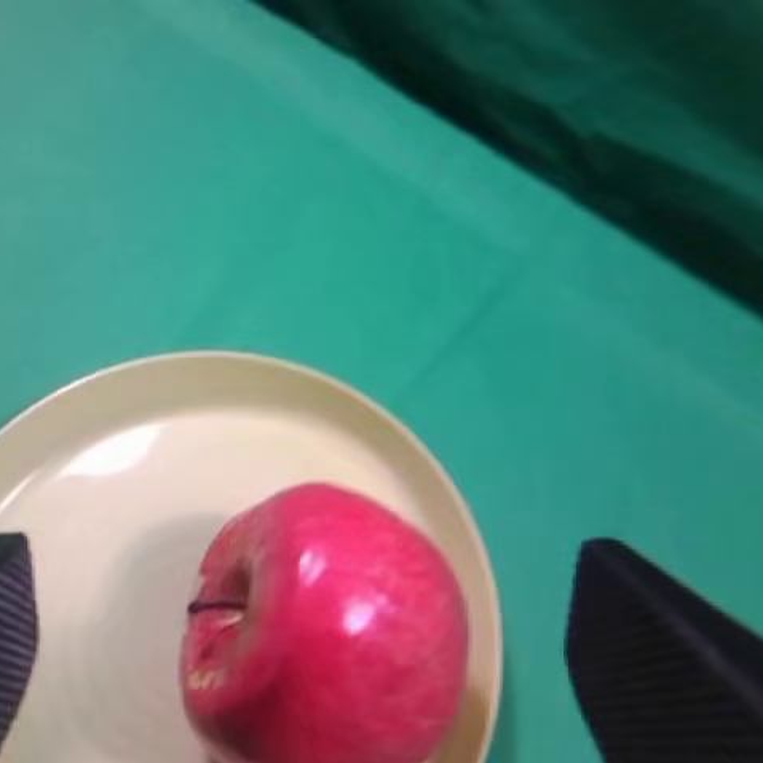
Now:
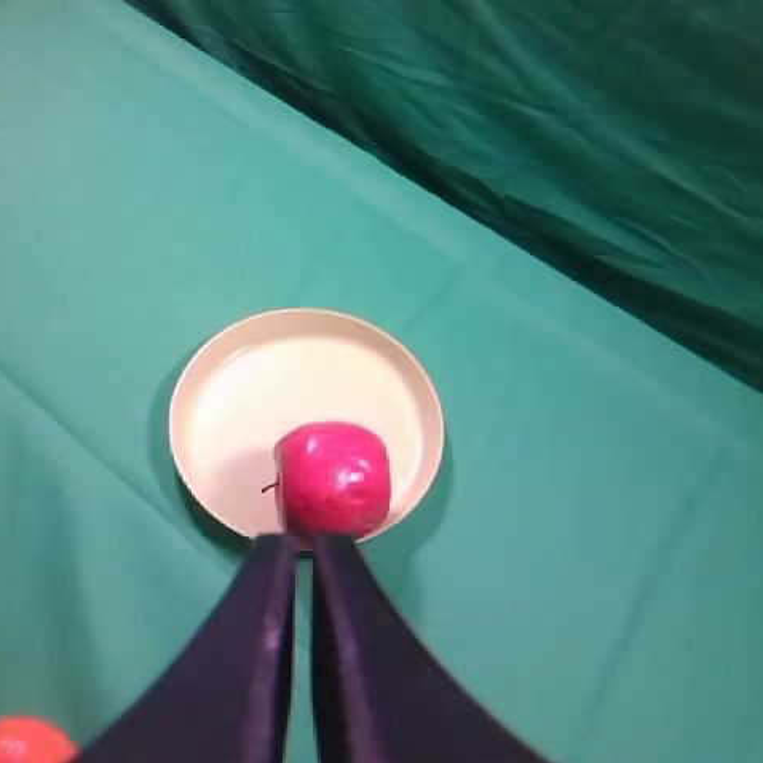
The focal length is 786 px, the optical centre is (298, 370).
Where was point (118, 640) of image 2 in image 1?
out of view
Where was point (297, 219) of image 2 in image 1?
[221, 170]
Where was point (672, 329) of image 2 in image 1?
out of view
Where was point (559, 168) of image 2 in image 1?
[710, 78]
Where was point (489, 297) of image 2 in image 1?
[572, 320]
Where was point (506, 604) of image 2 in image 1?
out of view
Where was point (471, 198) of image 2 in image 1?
[527, 142]
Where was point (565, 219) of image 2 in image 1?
[707, 177]
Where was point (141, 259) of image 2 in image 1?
out of view
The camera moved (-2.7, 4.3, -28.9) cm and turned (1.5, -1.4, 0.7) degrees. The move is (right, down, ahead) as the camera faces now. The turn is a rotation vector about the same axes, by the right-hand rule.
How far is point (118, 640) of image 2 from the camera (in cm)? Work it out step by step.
Same point in image 1: out of view, so can't triangulate
Estimated depth ≈ 46.8 cm
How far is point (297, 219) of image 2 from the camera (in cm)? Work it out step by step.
Same point in image 1: (221, 170)
Lens distortion: small
Corrected for the turn = (221, 170) rotated by (-1.5, 1.4, -0.7) degrees = (238, 193)
Disparity in x = 238 − 297 = -59 px
Pixels from centre = 238 − 298 = -60 px
Depth = (focal length × move right − pixels from centre × move ahead) ÷ disparity = (786 × (-2.7) − (-60) × (-28.9)) ÷ (-59) = (-2122.2 − 1734) ÷ (-59) = -3856.2 ÷ (-59) = 65.4 cm
